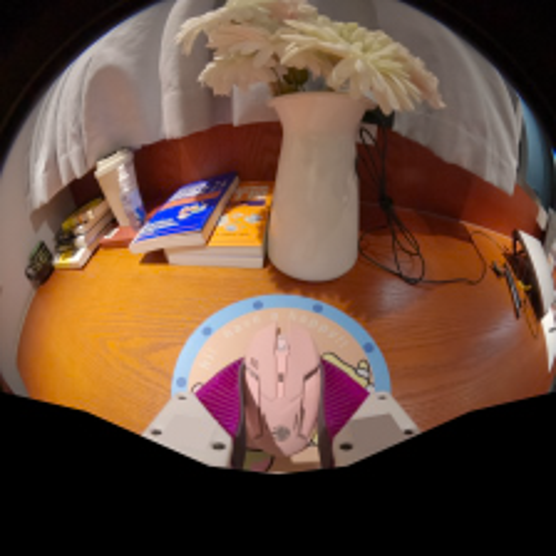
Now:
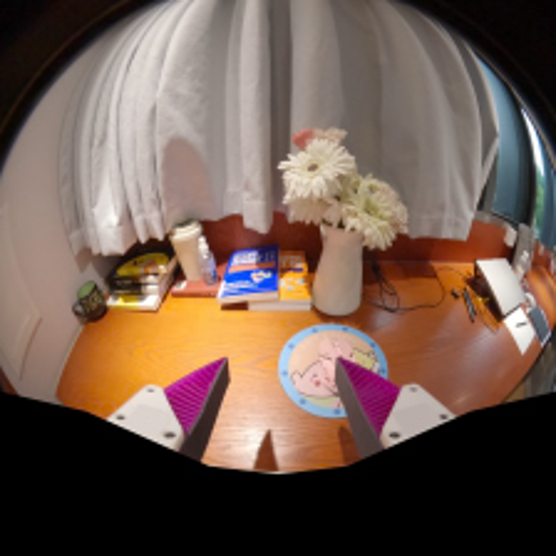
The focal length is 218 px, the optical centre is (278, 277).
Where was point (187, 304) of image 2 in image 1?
[111, 256]
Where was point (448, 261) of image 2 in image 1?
[482, 226]
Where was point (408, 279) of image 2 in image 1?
[435, 236]
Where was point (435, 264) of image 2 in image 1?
[468, 225]
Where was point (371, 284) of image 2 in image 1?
[377, 233]
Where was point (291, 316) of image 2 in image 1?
[228, 276]
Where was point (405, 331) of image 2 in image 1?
[433, 323]
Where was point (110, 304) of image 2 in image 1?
[55, 263]
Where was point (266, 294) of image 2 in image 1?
[187, 235]
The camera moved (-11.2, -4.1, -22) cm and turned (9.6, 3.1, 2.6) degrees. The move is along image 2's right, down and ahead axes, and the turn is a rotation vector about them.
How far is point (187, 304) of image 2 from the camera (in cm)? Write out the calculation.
Same point in image 1: (111, 256)
Lens distortion: too large to triangulate
Estimated depth ≈ 54.3 cm
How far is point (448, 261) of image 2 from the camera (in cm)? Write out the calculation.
Same point in image 1: (482, 226)
Lens distortion: too large to triangulate
Estimated depth ≈ 65.8 cm
